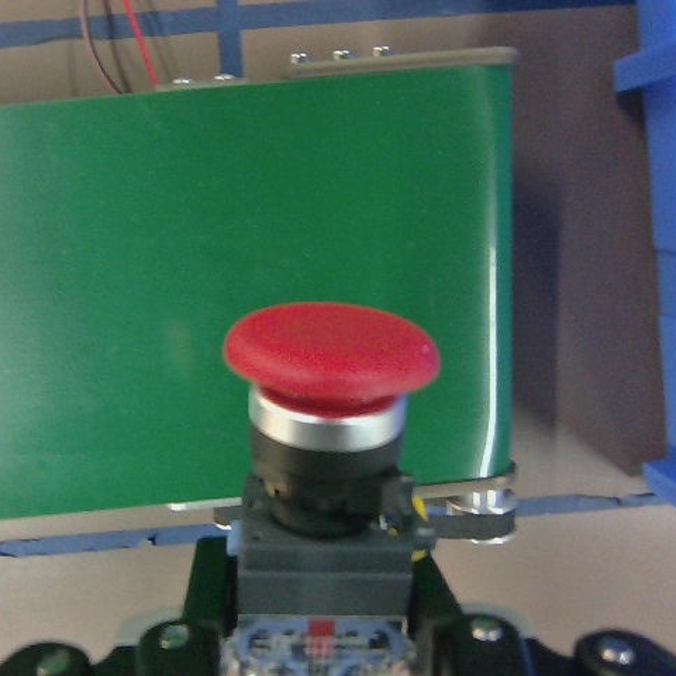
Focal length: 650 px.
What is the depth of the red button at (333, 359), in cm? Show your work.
Actual size ~ 4.1 cm
Opposite edges: (226, 359), (438, 359)
Apparent size = 438 - 226 = 212 px
Depth = focal length * actual size / apparent size = 650 * 4.1 / 212 = 12.6 cm
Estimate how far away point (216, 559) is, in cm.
14.4
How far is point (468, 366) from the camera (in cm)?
24.2
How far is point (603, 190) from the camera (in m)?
0.298
